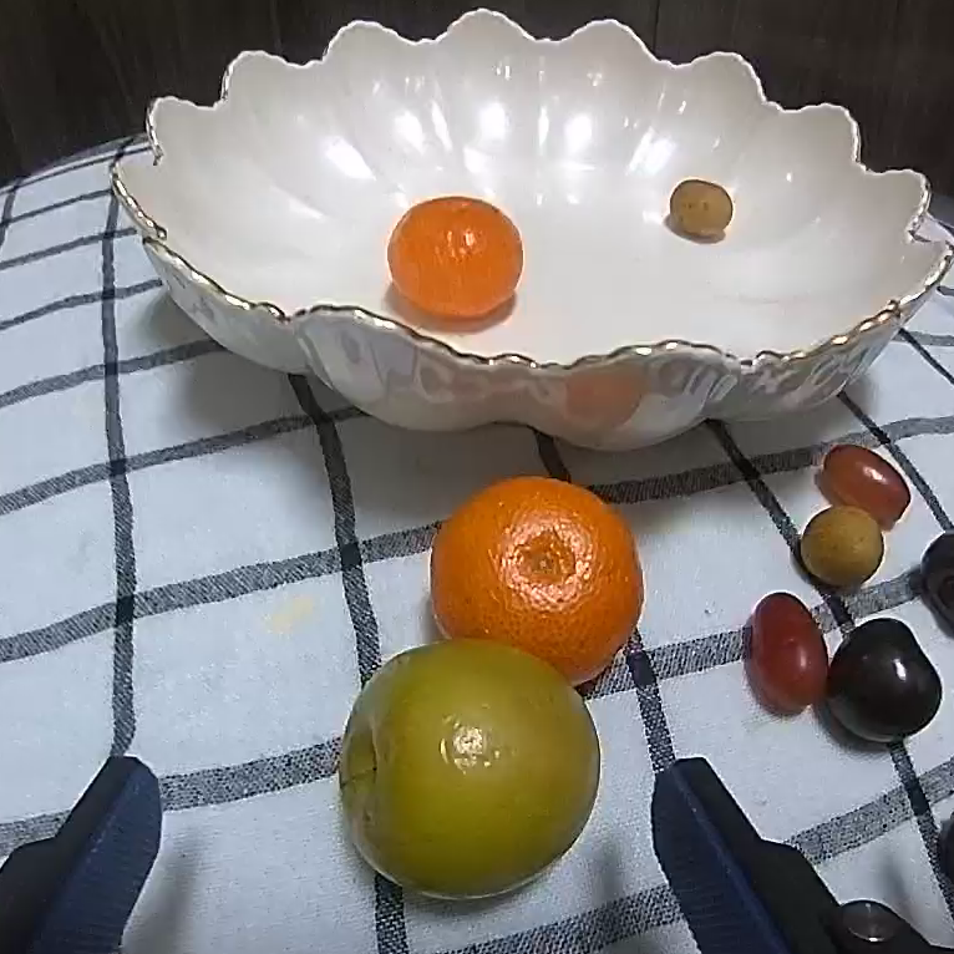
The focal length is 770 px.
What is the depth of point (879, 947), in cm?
6.4
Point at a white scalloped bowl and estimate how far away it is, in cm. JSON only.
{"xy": [263, 203], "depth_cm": 27.7}
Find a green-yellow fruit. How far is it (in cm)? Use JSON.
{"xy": [471, 749], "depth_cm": 11.8}
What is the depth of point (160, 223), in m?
0.207
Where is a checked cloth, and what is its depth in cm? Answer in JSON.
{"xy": [41, 534], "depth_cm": 20.4}
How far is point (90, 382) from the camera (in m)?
0.245
